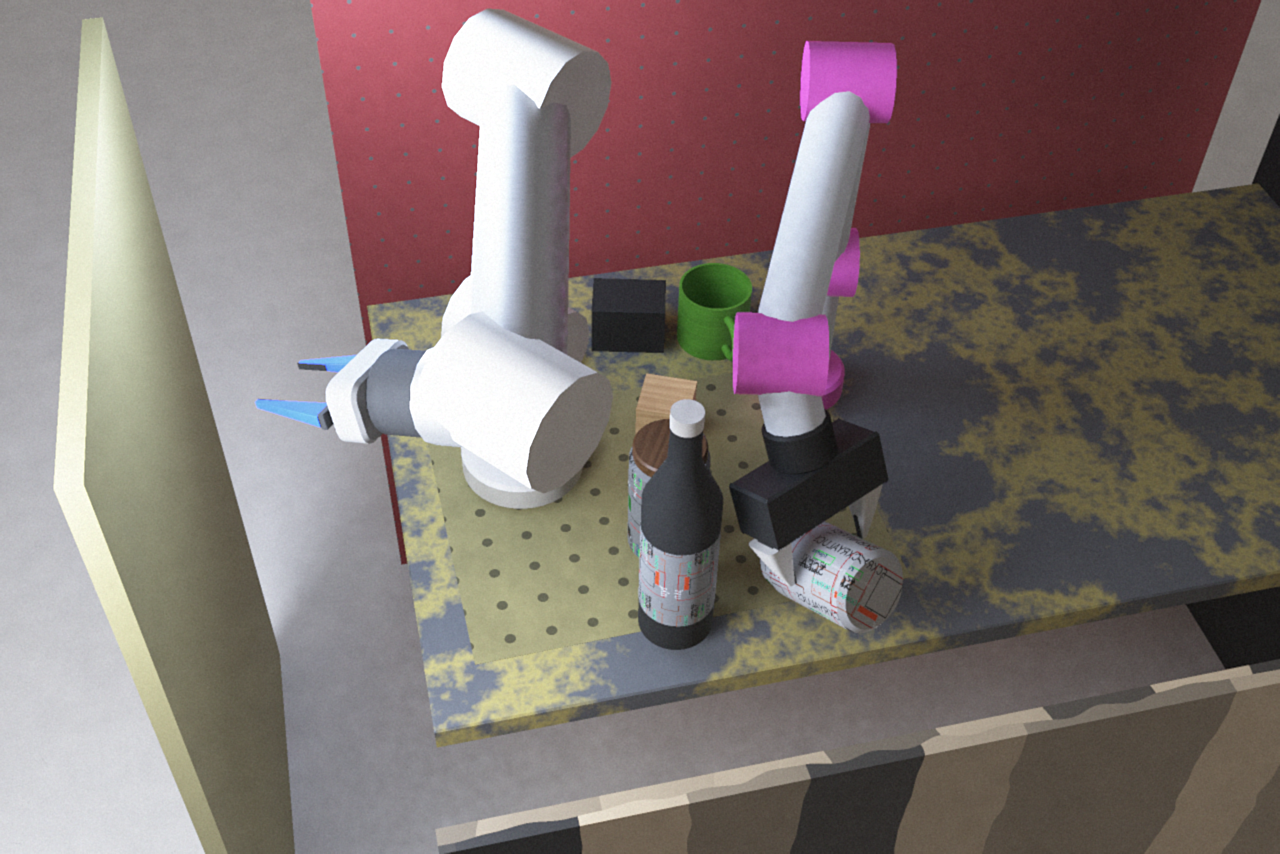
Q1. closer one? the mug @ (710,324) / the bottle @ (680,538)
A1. That's the bottle.

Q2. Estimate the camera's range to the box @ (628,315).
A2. Looks like 5.6 feet.

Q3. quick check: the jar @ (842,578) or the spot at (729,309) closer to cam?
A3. The nearer one is the jar @ (842,578).

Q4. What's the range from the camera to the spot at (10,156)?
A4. The spot at (10,156) sits about 10.4 feet away.

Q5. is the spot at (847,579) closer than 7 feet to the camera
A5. Yes.

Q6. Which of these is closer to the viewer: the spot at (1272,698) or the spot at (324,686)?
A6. Going with the spot at (1272,698).

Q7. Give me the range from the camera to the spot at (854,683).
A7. The depth is 7.4 feet.

